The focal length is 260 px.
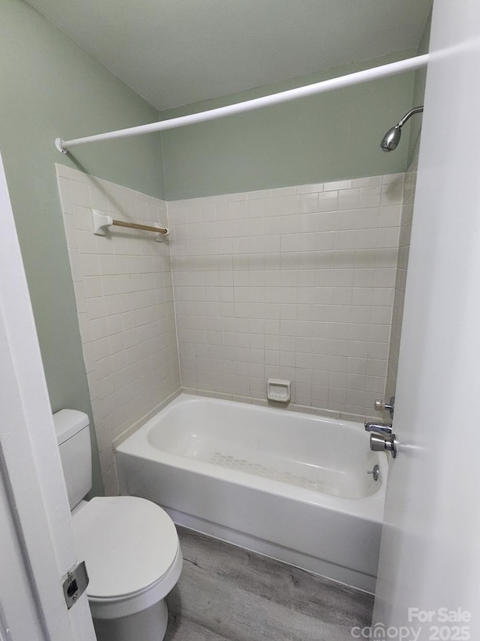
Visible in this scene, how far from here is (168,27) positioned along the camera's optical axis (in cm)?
117

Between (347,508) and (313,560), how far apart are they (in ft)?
1.20

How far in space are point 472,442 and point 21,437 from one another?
53cm

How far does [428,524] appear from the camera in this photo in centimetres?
42

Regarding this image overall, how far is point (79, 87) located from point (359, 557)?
249 centimetres

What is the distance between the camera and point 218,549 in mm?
1368

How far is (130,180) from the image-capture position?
1.59 metres

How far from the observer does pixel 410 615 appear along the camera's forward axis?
49cm

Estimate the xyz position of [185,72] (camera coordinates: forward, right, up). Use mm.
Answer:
(1433, -294, 1353)

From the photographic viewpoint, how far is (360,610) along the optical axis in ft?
3.63

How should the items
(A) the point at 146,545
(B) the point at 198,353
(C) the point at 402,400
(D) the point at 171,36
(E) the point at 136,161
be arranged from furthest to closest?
1. (B) the point at 198,353
2. (E) the point at 136,161
3. (D) the point at 171,36
4. (A) the point at 146,545
5. (C) the point at 402,400

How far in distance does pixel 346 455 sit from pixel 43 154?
2251mm

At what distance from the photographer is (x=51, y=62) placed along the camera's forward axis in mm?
1130

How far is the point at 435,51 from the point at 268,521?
5.45ft

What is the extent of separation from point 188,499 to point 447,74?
1.78 meters

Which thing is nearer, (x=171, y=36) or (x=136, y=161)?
(x=171, y=36)

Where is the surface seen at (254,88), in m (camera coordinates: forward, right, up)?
(1.59, 0.09, 1.40)

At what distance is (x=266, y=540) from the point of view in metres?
1.30

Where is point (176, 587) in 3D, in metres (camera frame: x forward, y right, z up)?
(1.22, -0.29, -1.24)

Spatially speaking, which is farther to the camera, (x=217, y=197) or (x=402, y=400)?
(x=217, y=197)

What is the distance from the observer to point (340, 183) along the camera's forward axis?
1.53 meters

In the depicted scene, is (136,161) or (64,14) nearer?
(64,14)

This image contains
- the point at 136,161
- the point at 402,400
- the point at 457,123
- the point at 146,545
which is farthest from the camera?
the point at 136,161
